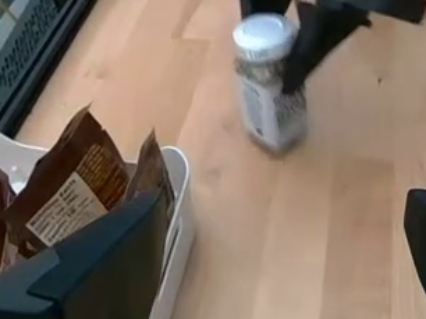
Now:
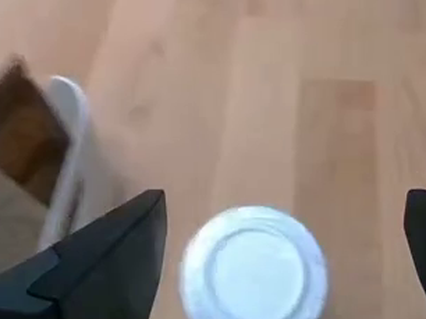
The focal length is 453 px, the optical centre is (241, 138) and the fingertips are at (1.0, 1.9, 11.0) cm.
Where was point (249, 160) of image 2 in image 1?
[294, 219]
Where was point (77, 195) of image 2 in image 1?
[173, 242]
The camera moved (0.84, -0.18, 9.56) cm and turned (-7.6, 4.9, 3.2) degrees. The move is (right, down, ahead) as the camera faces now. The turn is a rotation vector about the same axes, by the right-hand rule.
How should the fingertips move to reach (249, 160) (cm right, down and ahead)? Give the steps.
In image 1: (294, 219)
Lens distortion: small
With the camera's turn undone = (294, 219) rotated by (7.6, -4.9, -3.2) degrees = (257, 156)
Disparity in x = 257 − 249 = 8 px, too small to triangulate
Estimated depth ≈ 26.9 cm
Right of the camera = (x − centre x) × depth / focal length = (249 − 241) × 26.9 / 453 = 0.5 cm
Down from the camera = (y − centre y) × depth / focal length = (160 − 138) × 26.9 / 453 = 1.3 cm
From the fingertips = (right, down, depth) − fingertips = (0.5, 1.3, 26.9) − (1.0, 1.9, 11.0) = (-0.5, -0.6, 15.9) cm
Would closing now pinch that exact spot? no
